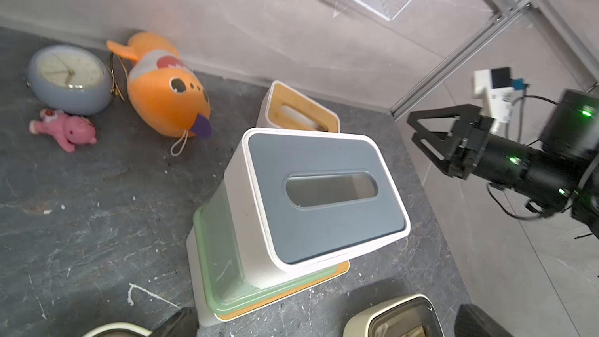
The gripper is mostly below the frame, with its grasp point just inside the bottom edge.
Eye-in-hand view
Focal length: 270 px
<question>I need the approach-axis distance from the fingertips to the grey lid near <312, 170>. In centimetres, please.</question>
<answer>16.8</answer>
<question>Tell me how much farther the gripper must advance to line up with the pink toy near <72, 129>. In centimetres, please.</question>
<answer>27.4</answer>
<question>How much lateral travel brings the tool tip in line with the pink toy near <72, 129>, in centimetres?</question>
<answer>33.7 to the left</answer>
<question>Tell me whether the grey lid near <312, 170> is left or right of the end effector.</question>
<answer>left</answer>
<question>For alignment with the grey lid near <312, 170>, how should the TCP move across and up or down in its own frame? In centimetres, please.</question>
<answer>1.6 to the left and 2.4 down</answer>
